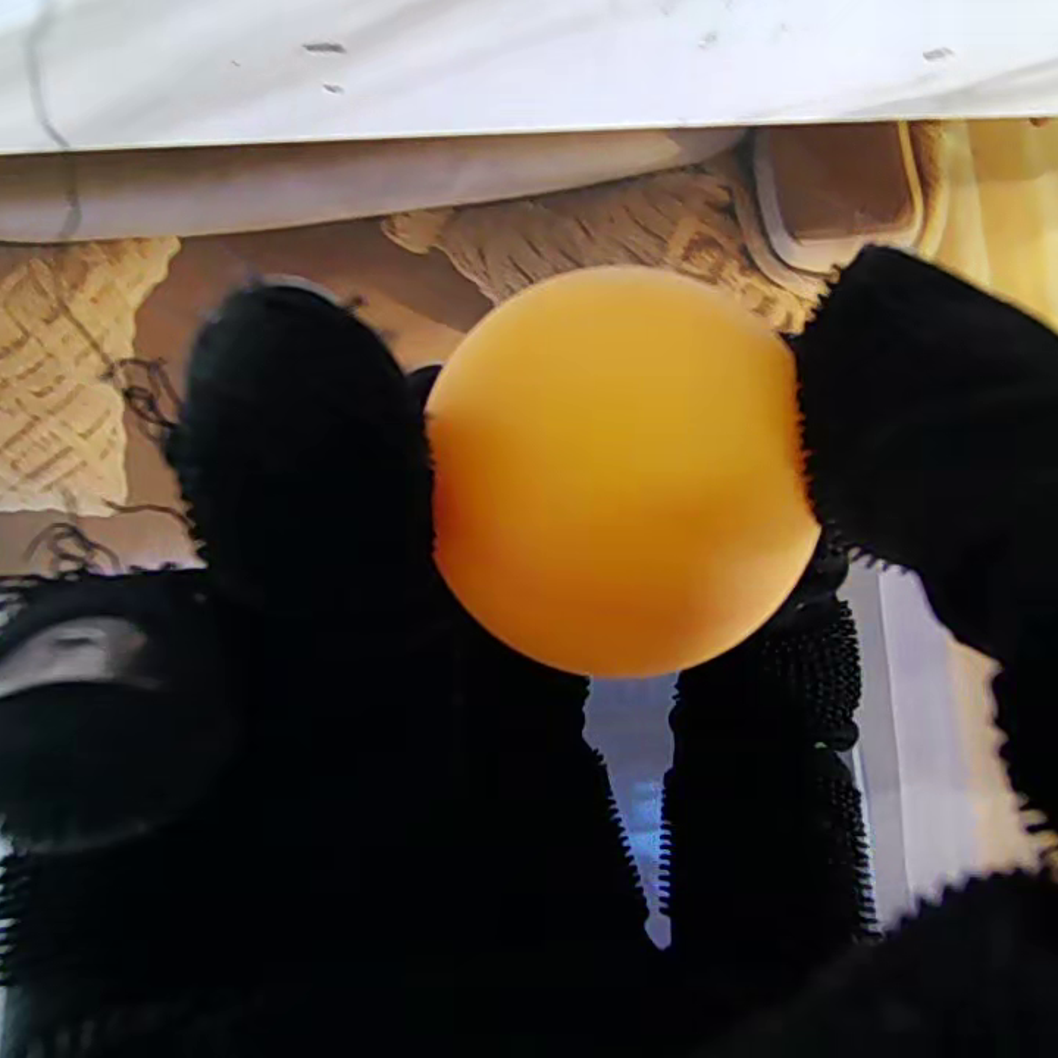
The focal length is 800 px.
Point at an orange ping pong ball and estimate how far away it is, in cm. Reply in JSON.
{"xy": [620, 469], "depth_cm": 8.6}
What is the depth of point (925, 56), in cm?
37.5
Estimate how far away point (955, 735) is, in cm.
47.2
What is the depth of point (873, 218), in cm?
50.1
